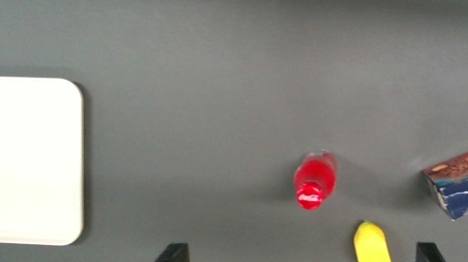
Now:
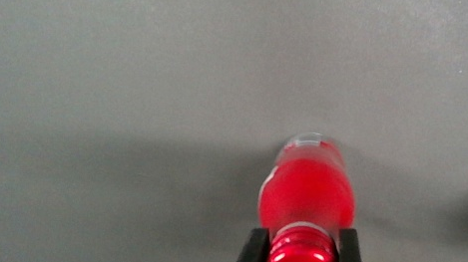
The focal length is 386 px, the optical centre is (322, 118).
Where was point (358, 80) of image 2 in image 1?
[344, 122]
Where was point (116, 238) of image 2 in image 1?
[225, 208]
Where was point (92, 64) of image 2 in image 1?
[214, 120]
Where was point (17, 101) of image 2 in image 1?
[179, 140]
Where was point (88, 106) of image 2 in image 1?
[212, 141]
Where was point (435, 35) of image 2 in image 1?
[382, 98]
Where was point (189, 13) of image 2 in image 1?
[260, 94]
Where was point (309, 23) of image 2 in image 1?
[319, 96]
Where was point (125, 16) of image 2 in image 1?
[230, 97]
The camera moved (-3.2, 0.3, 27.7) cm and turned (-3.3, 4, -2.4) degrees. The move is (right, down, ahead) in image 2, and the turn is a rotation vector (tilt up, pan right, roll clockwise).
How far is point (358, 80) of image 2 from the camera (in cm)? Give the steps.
Match in image 1: (344, 122)
Lens distortion: small
Corrected for the turn = (344, 122) rotated by (3.3, -4, 2.4) degrees = (317, 100)
Disparity in x = 317 - 358 = -41 px
Pixels from centre = 317 - 322 = -5 px
Depth = (focal length · move right - pixels from centre · move ahead) / disparity = (386 · (-3.2) - (-5) · 27.7) / (-41) = (-1235.2 - (-138.5)) / (-41) = -1096.7 / (-41) = 26.7 cm
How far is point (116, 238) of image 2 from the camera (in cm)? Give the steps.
Match in image 1: (225, 208)
Lens distortion: small
Corrected for the turn = (225, 208) rotated by (3.3, -4, 2.4) degrees = (194, 182)
Disparity in x = 194 - 116 = 78 px
Pixels from centre = 194 - 322 = -128 px
Depth = (focal length · move right - pixels from centre · move ahead) / disparity = (386 · (-3.2) - (-128) · 27.7) / 78 = (-1235.2 - (-3545.6)) / 78 = 2310.4 / 78 = 29.6 cm
